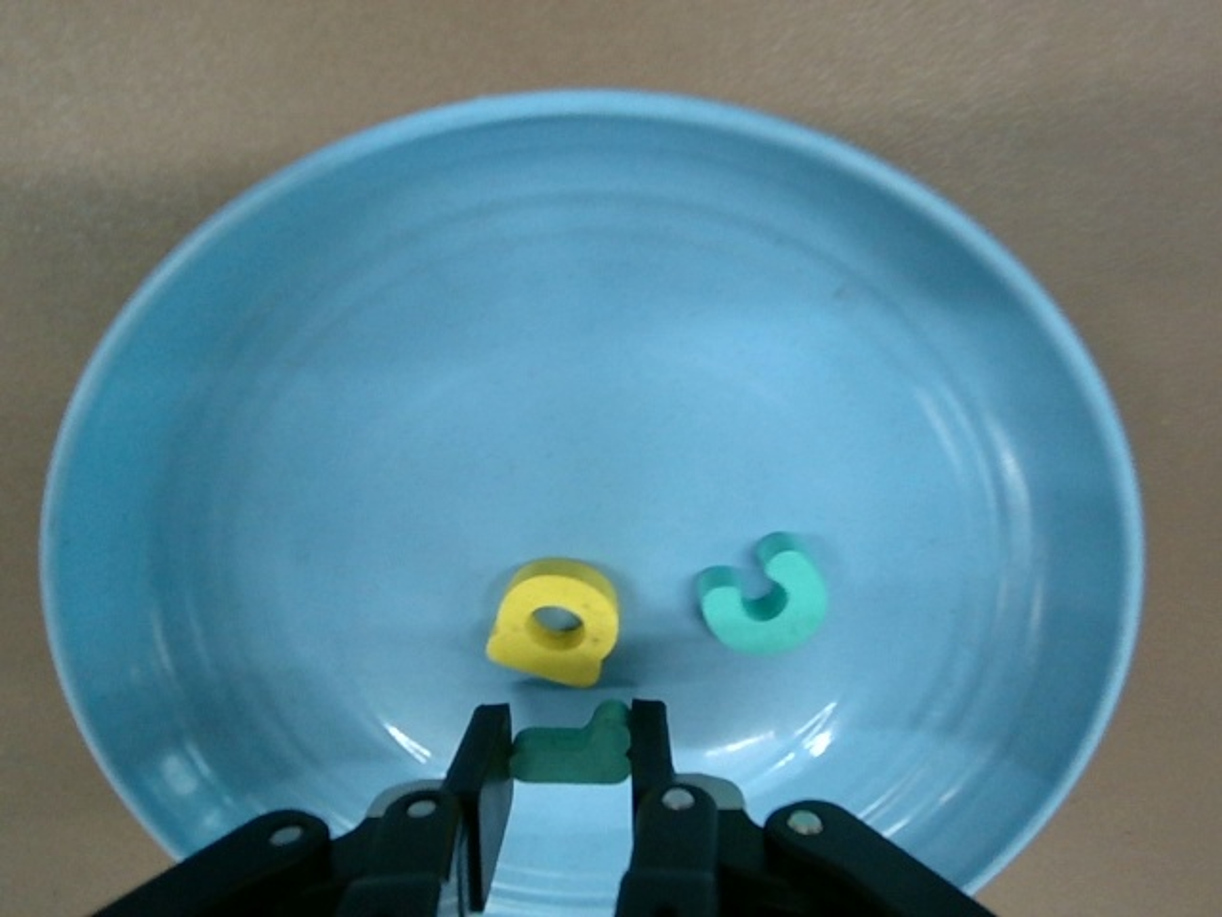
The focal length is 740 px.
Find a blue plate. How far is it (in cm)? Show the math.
Position in the image: (625, 333)
Edges: (53, 458), (1139, 505)
Span in the image = √((1139 − 53)² + (505 − 458)²) = 1087 px
Actual span ≈ 17.9 cm
Depth = focal length × actual span ÷ span in the image = 740 × 17.9 ÷ 1087 = 12.2 cm
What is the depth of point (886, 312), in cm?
13.0
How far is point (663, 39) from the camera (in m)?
0.120
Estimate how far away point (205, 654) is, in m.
0.152
